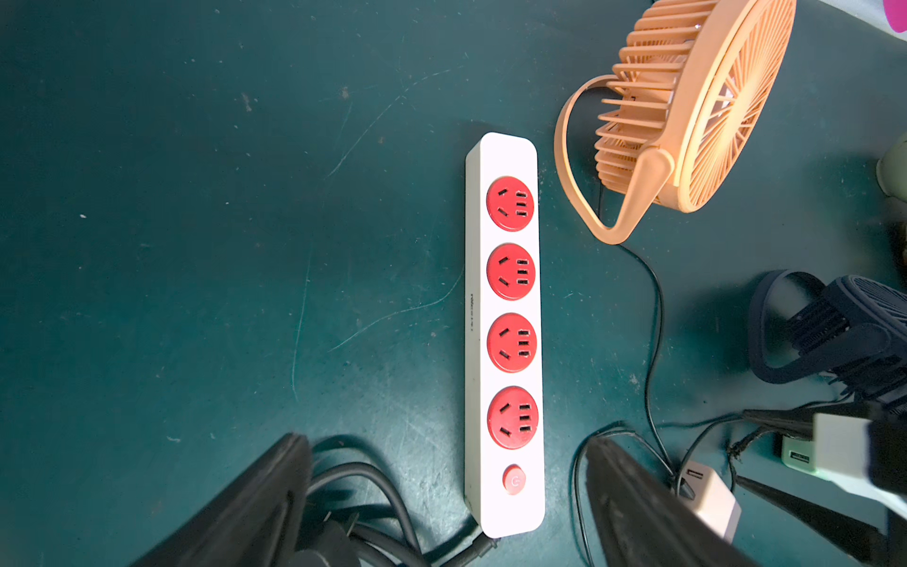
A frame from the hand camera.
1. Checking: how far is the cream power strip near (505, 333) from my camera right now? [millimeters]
about 204 mm
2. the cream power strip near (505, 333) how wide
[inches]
about 2.0 in
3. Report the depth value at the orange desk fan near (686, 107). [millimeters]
about 174 mm
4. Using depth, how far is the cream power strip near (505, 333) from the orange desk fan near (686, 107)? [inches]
about 6.2 in
